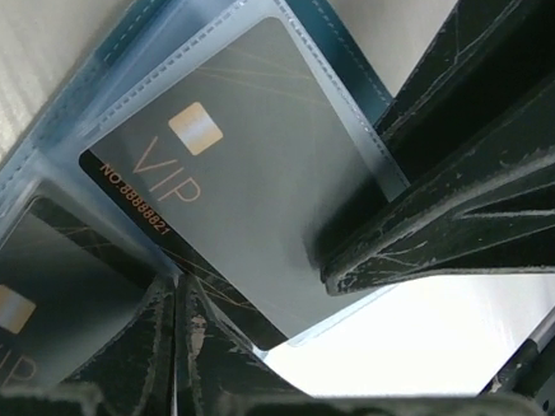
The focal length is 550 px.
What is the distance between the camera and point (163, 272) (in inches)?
5.74

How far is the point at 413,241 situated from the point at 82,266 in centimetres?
8.0

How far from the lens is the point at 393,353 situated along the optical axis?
0.229 m

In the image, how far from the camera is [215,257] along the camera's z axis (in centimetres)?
14.7

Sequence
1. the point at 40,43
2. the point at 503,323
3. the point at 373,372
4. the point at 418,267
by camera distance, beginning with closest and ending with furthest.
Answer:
1. the point at 40,43
2. the point at 418,267
3. the point at 373,372
4. the point at 503,323

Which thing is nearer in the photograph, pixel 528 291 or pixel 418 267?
pixel 418 267

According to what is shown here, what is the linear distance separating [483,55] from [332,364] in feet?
0.393

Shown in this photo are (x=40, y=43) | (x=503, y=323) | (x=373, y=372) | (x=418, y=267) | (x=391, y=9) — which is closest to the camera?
(x=40, y=43)

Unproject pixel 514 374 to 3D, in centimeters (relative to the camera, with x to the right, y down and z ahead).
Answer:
(11.5, 8.3, 29.2)

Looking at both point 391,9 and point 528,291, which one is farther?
point 528,291

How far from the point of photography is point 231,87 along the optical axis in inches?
4.89

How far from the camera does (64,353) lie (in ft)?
0.423

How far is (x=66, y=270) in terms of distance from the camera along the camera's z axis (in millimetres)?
127

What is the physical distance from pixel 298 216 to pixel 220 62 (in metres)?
0.045

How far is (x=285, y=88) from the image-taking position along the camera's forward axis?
0.127 metres

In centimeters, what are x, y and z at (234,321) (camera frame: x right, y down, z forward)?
(-1.3, 3.3, 15.9)

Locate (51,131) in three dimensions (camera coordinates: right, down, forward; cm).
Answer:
(-5.3, -1.8, 12.3)

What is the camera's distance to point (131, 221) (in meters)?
0.137

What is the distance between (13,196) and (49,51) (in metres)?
0.035

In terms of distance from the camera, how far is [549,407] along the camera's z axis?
304 millimetres

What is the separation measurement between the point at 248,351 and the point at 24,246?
2.44 inches
